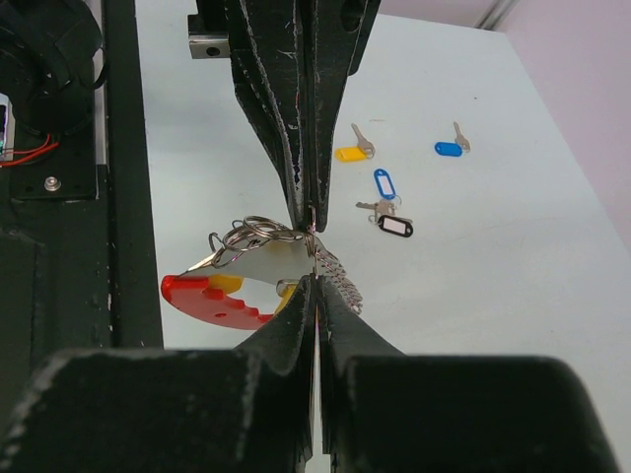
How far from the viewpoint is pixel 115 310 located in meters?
0.354

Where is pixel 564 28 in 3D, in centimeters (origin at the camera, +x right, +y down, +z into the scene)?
(42.9, -37.0, 67.0)

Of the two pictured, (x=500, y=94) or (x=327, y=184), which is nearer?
(x=327, y=184)

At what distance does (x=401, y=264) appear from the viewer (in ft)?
1.537

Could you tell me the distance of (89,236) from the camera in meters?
0.369

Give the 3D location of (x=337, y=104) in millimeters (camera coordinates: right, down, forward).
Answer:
(7, -50, 143)

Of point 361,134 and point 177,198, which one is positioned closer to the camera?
point 177,198

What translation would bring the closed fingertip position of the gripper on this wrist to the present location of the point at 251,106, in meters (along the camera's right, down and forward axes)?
(-0.030, -0.077, 0.026)

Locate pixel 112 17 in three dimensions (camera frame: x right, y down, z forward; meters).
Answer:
(-0.272, -0.291, 0.500)

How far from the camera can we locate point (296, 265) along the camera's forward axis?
169mm

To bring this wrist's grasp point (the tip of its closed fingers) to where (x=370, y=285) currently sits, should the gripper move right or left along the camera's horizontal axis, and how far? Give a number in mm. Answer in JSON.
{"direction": "right", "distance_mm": 59}

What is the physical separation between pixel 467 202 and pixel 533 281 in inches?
5.47

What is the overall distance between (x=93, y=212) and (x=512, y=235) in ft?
1.731

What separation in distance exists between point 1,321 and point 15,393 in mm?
61

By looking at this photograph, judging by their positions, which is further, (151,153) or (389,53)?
(389,53)

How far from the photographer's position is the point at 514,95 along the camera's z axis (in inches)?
27.44

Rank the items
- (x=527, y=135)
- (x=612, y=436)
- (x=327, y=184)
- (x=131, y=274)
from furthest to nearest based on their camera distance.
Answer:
(x=527, y=135), (x=612, y=436), (x=131, y=274), (x=327, y=184)

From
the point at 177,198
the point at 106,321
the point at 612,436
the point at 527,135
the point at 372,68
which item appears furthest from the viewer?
the point at 527,135

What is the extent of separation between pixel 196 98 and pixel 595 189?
65.1cm

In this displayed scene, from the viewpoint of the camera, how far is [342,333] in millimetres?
88

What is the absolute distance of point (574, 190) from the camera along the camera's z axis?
2.077 feet

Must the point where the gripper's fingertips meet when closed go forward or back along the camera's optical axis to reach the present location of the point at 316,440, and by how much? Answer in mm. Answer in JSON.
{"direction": "back", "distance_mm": 52}

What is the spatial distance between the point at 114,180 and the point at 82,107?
7.8cm

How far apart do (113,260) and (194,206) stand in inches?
3.83

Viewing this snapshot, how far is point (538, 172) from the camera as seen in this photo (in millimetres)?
626

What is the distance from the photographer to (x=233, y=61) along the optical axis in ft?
0.541

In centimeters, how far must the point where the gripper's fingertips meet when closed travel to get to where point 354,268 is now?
30.0
